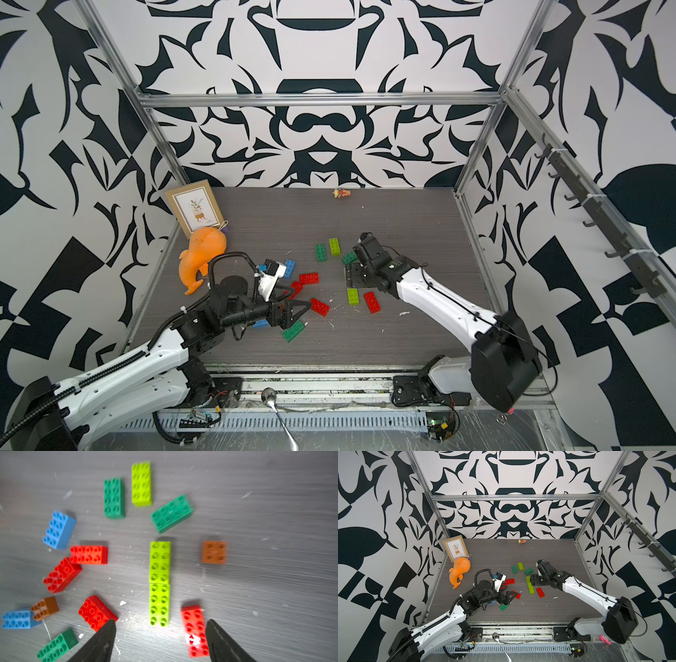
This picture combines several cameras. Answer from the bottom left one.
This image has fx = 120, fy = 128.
How far back from the lens is the lone red brick at (194,626)? Answer: 17.7 cm
Please work out how wide the orange square brick at (214,552) is. Answer: 3.4 cm
Not the pixel distance, the real one: how far is the orange square brick at (214,552) from the lone red brick at (194,626)? Answer: 10.8 cm
